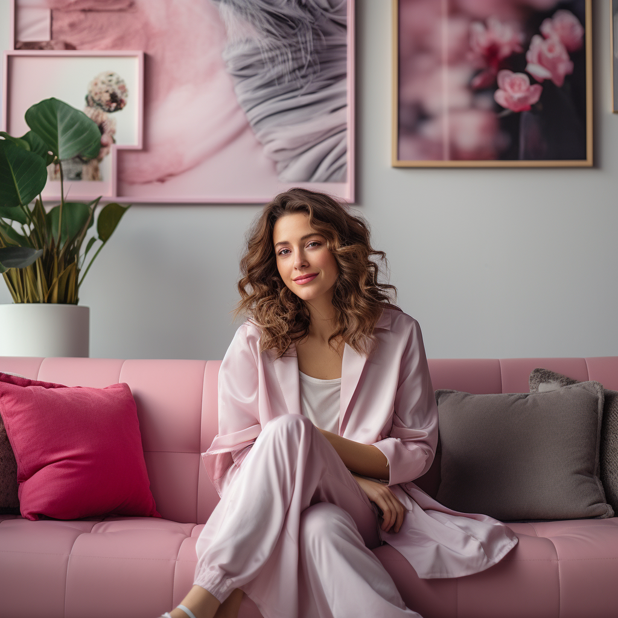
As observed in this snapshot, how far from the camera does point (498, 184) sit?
2428 millimetres

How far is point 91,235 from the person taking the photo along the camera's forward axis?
2414mm

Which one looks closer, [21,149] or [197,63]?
[21,149]

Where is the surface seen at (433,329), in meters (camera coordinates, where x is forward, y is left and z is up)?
(2.44, -0.49, -0.08)

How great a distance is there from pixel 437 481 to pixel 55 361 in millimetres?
1243

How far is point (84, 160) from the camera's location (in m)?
2.42

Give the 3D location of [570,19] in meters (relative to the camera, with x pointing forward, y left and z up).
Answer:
(2.41, -1.02, 1.14)

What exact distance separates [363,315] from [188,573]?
0.76 meters

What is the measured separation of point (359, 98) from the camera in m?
2.44

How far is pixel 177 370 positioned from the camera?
1.93m

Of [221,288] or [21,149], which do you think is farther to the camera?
[221,288]

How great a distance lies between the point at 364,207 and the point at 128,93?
3.38 feet

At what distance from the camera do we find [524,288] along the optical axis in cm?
243

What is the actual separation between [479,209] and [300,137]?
2.49ft

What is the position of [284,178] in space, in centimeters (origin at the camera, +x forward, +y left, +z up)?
(242, 10, 51)

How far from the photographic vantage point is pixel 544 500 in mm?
1654

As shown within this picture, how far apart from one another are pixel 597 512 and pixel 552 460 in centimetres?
17

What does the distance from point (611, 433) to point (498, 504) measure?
0.39m

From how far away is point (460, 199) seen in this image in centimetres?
243

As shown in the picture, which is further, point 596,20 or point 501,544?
point 596,20

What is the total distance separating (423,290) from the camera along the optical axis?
244 cm

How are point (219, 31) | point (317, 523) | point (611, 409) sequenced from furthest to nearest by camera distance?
1. point (219, 31)
2. point (611, 409)
3. point (317, 523)

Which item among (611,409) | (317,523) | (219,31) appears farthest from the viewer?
(219,31)
